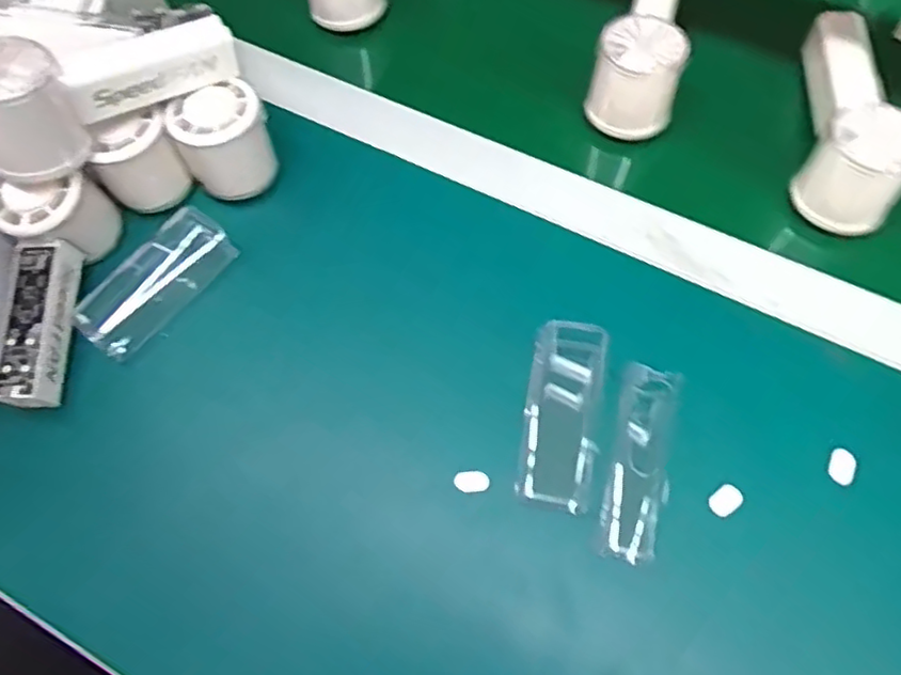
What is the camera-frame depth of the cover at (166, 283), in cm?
41.9
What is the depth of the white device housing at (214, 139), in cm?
43.3
